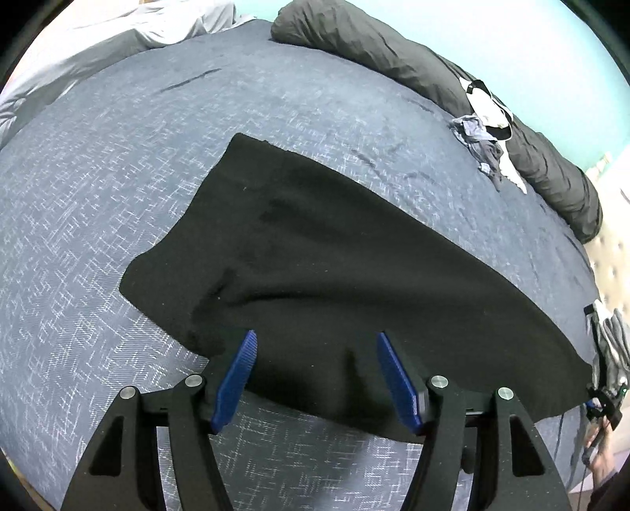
Input: Is the point at (111,225) nearer than 0.1 m to the camera or not?
Output: Nope.
Input: Locate a black garment and estimate the distance from the camera (m). It may not be in the frame, in which case answer 'absent'.
Output: (347,251), 0.204 m
